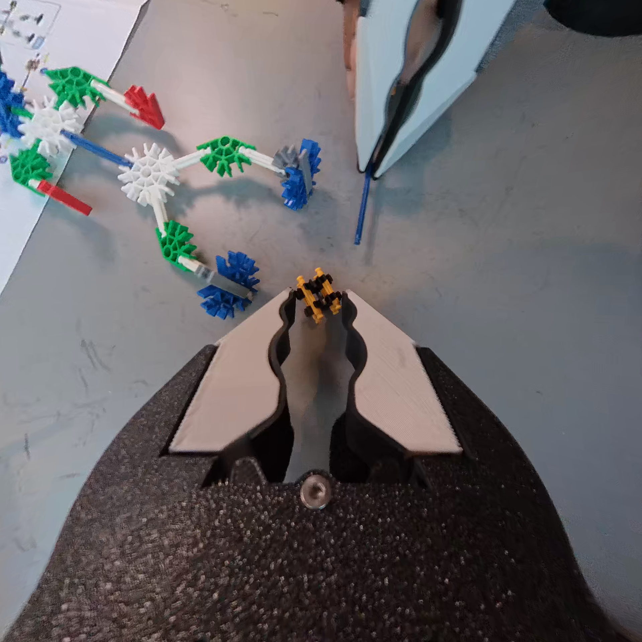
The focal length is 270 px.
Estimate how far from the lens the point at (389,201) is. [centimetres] Roughly 18 cm from the viewpoint.
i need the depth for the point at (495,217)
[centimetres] Maybe 17 cm.
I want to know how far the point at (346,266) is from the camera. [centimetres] 17 cm, roughly.
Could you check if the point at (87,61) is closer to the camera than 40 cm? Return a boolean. true
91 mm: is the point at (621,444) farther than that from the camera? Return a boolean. true
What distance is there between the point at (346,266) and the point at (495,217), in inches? The distance is about 4 in.
